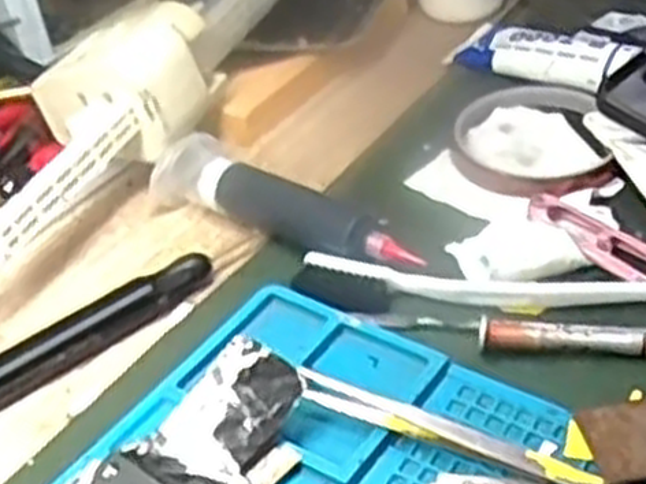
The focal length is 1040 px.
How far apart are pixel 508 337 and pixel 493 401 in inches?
1.13

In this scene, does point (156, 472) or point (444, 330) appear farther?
point (444, 330)

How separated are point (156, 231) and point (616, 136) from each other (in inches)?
8.42

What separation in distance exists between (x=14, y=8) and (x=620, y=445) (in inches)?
15.12

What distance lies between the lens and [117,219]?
1.623ft

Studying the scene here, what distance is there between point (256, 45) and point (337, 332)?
213 mm

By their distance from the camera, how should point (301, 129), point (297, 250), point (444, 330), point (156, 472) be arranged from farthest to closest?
point (301, 129), point (297, 250), point (444, 330), point (156, 472)

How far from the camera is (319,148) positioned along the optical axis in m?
0.53

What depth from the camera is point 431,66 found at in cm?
57.8

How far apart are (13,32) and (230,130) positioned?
5.29 inches

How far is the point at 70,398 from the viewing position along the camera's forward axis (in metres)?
0.41

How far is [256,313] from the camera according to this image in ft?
1.40

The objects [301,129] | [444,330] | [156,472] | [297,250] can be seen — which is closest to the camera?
[156,472]

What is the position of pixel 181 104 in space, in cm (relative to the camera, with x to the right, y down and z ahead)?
(-6.3, -6.2, 48.4)

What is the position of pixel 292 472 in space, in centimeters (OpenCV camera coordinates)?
(-1.0, 8.0, 36.1)

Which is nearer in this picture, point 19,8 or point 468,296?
point 468,296

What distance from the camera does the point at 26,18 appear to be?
567 millimetres

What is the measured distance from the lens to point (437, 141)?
51.1cm

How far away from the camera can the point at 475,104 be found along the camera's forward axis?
524 millimetres

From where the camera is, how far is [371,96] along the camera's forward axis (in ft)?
1.84

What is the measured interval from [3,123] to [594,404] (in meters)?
0.34

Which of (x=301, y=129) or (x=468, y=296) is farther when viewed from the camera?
(x=301, y=129)

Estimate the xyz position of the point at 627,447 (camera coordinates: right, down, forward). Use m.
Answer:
(0.104, 0.071, 0.347)
